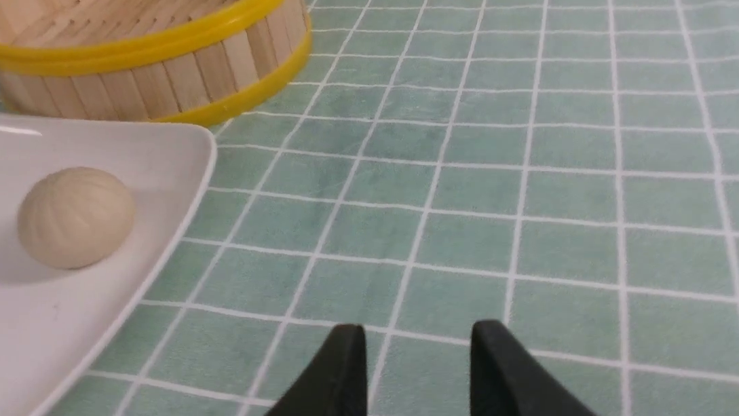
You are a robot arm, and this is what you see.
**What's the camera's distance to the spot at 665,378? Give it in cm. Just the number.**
23.5

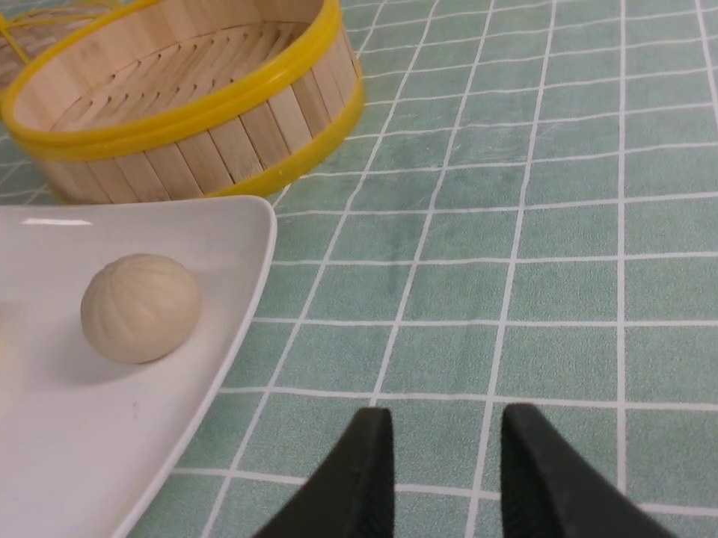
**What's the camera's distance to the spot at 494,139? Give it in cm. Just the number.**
38.9

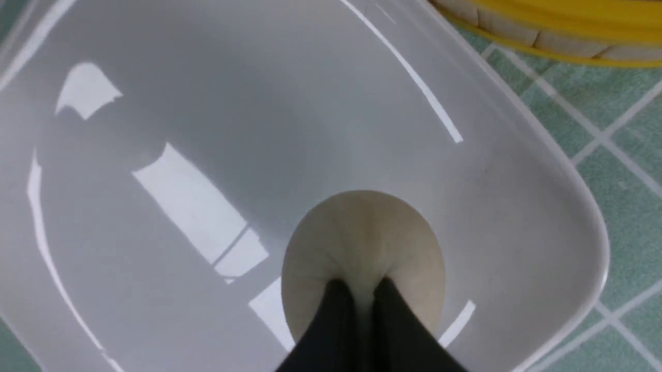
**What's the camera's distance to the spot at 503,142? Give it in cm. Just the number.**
15.3

